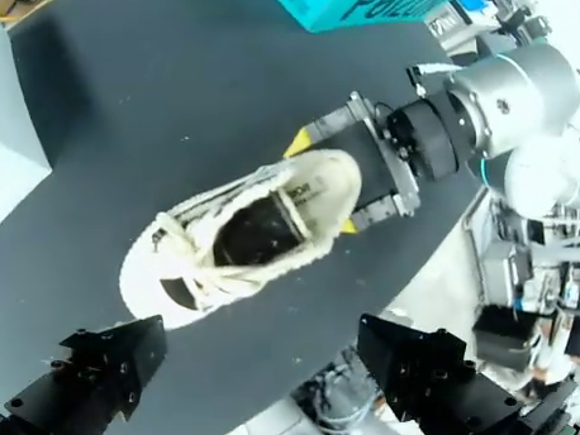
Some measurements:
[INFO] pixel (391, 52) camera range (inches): 16.6
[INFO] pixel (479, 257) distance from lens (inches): 62.0
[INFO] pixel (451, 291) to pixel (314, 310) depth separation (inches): 52.0
